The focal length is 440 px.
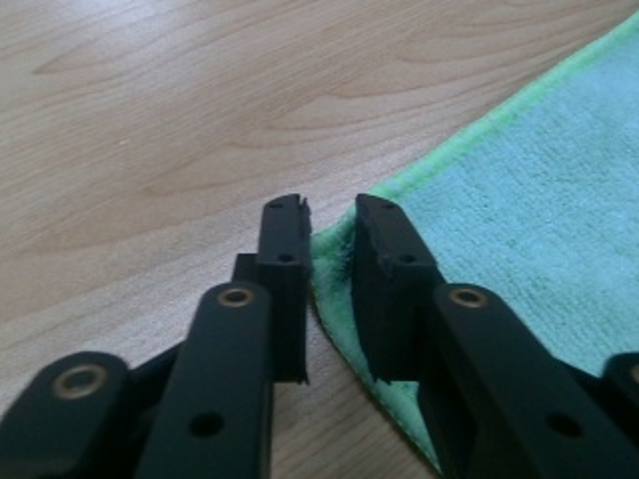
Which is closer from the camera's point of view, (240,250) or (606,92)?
(240,250)

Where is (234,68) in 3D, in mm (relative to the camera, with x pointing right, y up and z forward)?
(-27, 54, 136)

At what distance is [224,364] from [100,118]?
0.097 meters

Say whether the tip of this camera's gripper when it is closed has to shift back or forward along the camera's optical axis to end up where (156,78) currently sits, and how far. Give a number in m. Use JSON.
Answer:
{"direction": "forward", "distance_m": 0.023}

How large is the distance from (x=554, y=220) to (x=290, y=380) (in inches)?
3.06

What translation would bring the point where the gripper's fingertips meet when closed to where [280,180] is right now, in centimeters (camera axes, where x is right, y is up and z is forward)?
(-1.1, 1.2, 1.4)

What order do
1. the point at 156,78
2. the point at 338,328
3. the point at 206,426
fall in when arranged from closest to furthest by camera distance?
the point at 206,426
the point at 338,328
the point at 156,78

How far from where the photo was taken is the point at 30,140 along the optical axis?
11.7 cm

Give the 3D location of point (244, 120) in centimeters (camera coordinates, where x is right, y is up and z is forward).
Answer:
(-2.3, 3.6, 12.9)

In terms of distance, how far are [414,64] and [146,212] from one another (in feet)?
0.323

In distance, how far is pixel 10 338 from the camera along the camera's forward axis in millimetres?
97

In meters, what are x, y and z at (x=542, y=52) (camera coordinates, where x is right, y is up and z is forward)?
(0.079, 0.066, 0.156)

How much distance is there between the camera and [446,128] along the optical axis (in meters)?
0.137

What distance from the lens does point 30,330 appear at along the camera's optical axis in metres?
0.098

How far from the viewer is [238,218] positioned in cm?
11.6

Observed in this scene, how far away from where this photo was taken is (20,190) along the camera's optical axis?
11.1 centimetres

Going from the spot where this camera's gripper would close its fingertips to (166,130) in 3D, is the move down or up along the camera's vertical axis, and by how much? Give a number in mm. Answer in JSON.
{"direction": "up", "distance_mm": 27}

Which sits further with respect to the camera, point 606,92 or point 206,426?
point 606,92

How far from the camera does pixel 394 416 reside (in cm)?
9.9

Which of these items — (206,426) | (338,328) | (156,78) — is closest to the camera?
(206,426)

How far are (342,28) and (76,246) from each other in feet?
0.361

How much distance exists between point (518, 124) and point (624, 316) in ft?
0.192

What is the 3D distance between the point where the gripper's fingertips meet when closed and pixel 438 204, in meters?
0.030

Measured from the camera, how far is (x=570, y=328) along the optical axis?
0.101m

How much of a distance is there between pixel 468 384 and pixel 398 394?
0.040 metres

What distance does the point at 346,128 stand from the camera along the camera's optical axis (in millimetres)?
132
